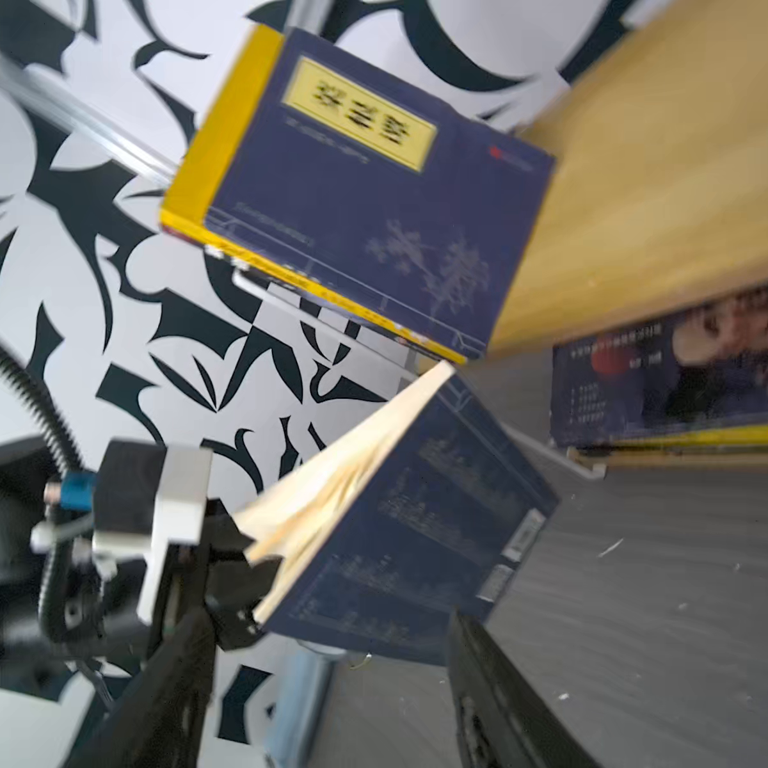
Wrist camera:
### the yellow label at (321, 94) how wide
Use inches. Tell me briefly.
The yellow label at (321, 94) is roughly 1.2 inches across.

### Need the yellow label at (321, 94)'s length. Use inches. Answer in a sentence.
At its longest, the yellow label at (321, 94) measures roughly 3.6 inches.

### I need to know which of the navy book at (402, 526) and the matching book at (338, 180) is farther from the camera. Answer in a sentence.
In this photo, of the navy book at (402, 526) and the matching book at (338, 180), the more distant one is the matching book.

